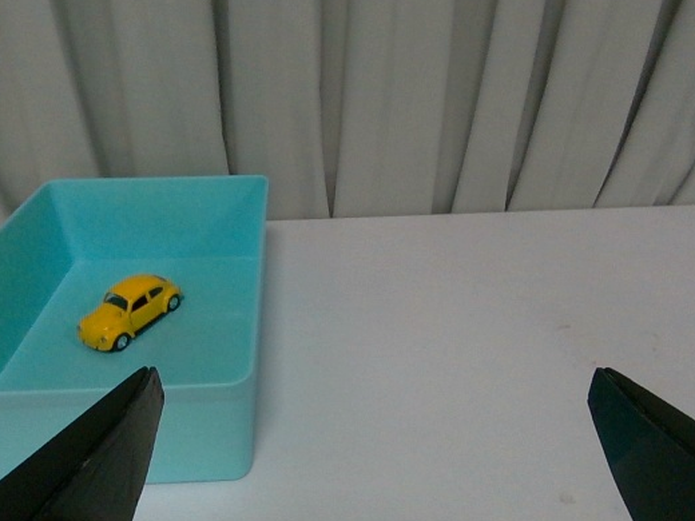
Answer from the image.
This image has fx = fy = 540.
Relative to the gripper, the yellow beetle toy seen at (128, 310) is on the left.
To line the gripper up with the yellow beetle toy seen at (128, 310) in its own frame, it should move 17.0cm left and 19.6cm down.
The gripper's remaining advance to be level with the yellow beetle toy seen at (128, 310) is 29.3cm.
